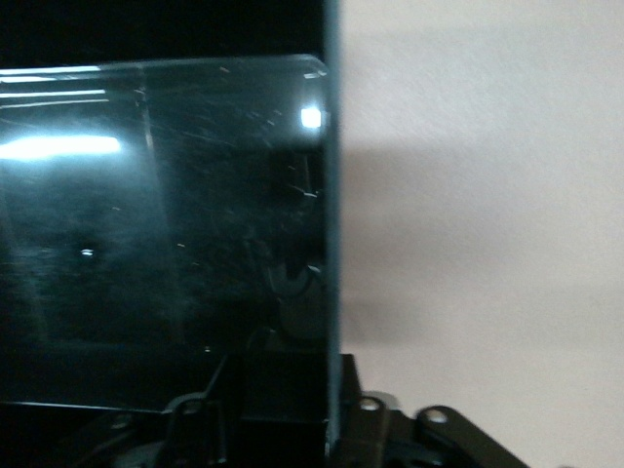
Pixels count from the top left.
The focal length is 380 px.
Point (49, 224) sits 21.6 centimeters from the camera.
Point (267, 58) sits 17.5 centimeters from the camera.
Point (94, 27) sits 17.3 centimeters from the camera.
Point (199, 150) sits 19.2 centimeters from the camera.
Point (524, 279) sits 20.8 centimeters from the camera.
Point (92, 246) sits 21.8 centimeters from the camera.
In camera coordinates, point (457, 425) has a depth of 10.3 centimeters.
